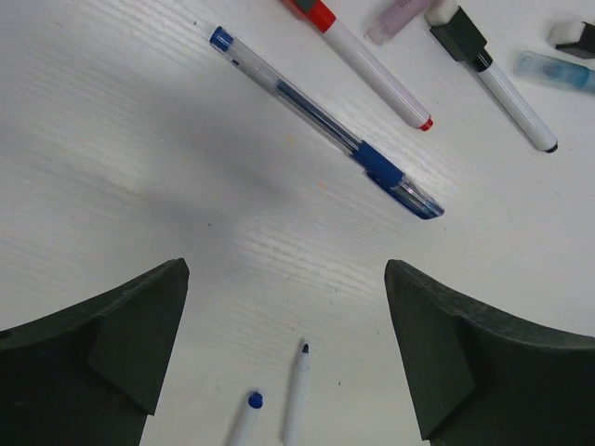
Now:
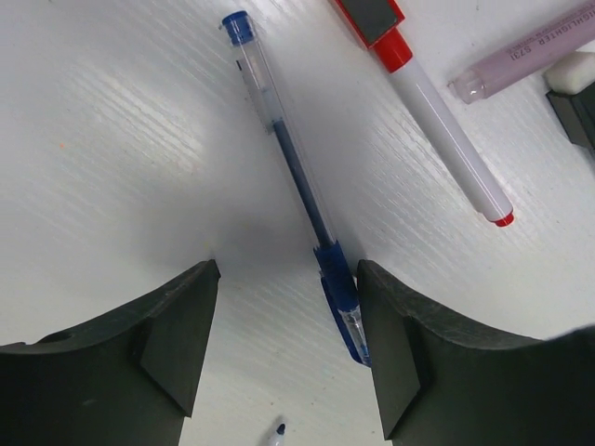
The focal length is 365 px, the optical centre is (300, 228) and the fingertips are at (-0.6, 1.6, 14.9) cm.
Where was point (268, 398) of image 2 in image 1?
[288, 325]
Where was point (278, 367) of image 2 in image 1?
[292, 295]
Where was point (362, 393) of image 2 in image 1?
[369, 297]
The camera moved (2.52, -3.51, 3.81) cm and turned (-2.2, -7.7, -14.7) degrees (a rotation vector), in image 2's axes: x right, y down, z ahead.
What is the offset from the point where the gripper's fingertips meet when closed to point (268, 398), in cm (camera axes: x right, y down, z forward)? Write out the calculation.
Same point in image 1: (288, 325)
Lens distortion: small
Corrected for the turn = (288, 325) rotated by (2.2, 7.7, 14.7) degrees = (314, 310)
Shift in y = 310 - 398 = -88 px
Pixels from centre = 310 - 228 = 82 px
Depth = (focal length * move down - pixels from centre * move ahead) / shift = (365 * (-3.51) - 82 * 3.81) / (-88) = (-1281.15 - 312.42) / (-88) = -1593.57 / (-88) = 18.1 cm
Right of the camera = (x - centre x) * depth / focal length = (268 - 300) * 18.1 / 365 = -1.6 cm
Down from the camera = (y - centre y) * depth / focal length = (398 - 228) * 18.1 / 365 = 8.4 cm
From the fingertips = (right, down, depth) - fingertips = (-1.6, 8.4, 18.1) - (-0.6, 1.6, 14.9) = (-1.0, 6.8, 3.2) cm
Would closing now pinch that exact spot? no
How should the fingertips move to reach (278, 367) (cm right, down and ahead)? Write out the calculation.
Same point in image 1: (292, 295)
Lens distortion: small
Corrected for the turn = (292, 295) rotated by (2.2, 7.7, 14.7) degrees = (326, 283)
Shift in y = 283 - 367 = -84 px
Pixels from centre = 283 - 228 = 55 px
Depth = (focal length * move down - pixels from centre * move ahead) / shift = (365 * (-3.51) - 55 * 3.81) / (-84) = (-1281.15 - 209.55) / (-84) = -1490.7 / (-84) = 17.7 cm
Right of the camera = (x - centre x) * depth / focal length = (278 - 300) * 17.7 / 365 = -1.1 cm
Down from the camera = (y - centre y) * depth / focal length = (367 - 228) * 17.7 / 365 = 6.7 cm
From the fingertips = (right, down, depth) - fingertips = (-1.1, 6.7, 17.7) - (-0.6, 1.6, 14.9) = (-0.5, 5.1, 2.8) cm
Would closing now pinch that exact spot? no
